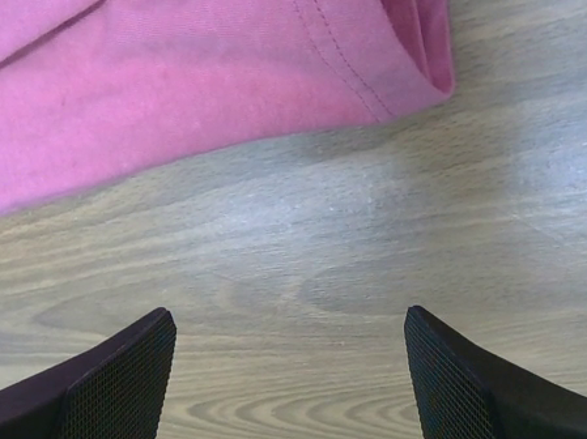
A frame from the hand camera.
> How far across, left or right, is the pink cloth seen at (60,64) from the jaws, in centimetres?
9.1 centimetres to the left, approximately.
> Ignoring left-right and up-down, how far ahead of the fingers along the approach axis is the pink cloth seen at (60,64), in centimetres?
That'd be 10.6 centimetres.
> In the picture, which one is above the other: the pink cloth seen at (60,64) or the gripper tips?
The pink cloth seen at (60,64) appears above the gripper tips in the picture.
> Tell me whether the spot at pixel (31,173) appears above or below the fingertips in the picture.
In the picture, the spot at pixel (31,173) is above the fingertips.
